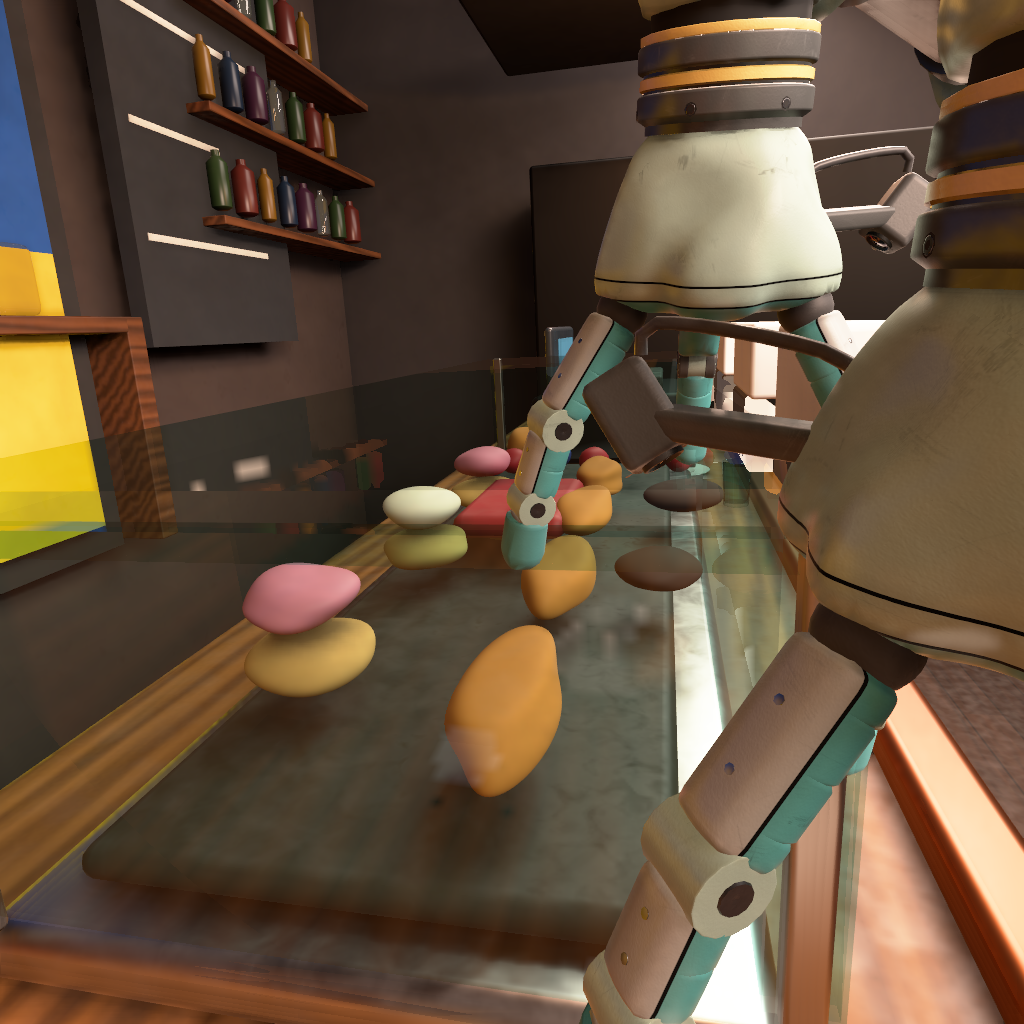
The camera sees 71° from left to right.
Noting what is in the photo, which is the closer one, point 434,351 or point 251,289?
point 251,289

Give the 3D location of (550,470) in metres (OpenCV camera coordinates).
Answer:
(0.015, -0.016, 0.281)

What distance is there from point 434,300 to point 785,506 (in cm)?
435.0

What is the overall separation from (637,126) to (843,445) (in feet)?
14.01

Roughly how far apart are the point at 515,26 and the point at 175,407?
2.12 meters

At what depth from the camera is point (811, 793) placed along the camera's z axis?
0.393 feet

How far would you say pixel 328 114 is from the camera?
12.229 ft

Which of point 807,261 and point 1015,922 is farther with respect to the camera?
point 1015,922

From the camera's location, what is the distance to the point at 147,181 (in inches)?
97.94

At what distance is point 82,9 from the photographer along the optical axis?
89.55 inches

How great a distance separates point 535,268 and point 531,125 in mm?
1035

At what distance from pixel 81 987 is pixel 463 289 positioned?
4081 millimetres

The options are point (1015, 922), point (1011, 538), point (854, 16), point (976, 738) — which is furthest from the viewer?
point (854, 16)

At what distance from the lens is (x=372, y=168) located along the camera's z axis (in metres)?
4.16

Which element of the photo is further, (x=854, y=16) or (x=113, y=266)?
(x=854, y=16)

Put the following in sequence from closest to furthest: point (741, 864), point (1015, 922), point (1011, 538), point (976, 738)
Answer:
point (1011, 538) → point (741, 864) → point (1015, 922) → point (976, 738)

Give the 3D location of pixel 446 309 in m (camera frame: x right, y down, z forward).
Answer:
(-0.393, -1.215, 4.280)

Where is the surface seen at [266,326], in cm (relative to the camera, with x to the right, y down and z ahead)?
(-111.3, -84.1, 323.3)

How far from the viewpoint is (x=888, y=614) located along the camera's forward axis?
0.11 metres

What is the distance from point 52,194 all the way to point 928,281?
2.67 meters

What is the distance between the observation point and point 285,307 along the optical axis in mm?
3394

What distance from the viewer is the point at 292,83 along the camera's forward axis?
11.739ft

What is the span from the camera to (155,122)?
99.44 inches
